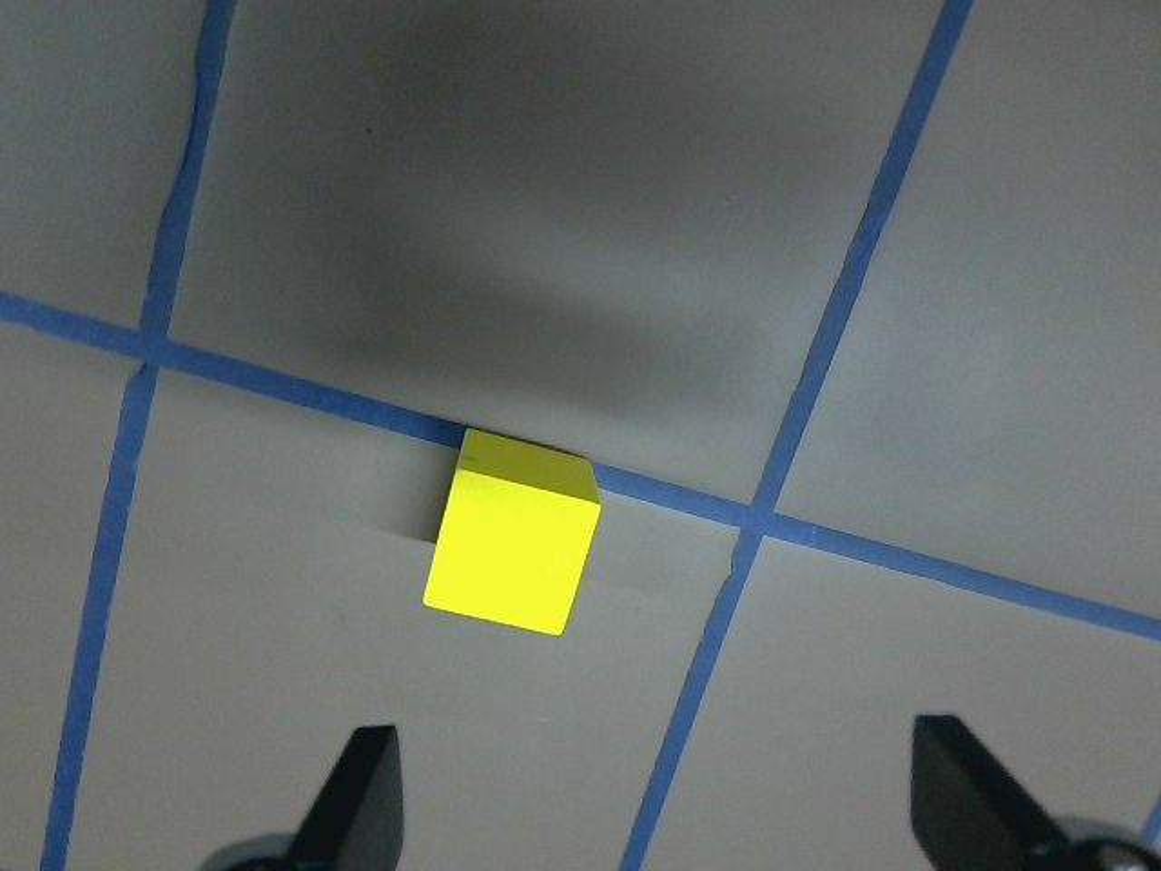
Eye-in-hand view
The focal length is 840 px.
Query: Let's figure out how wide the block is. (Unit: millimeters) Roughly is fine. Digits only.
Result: 49
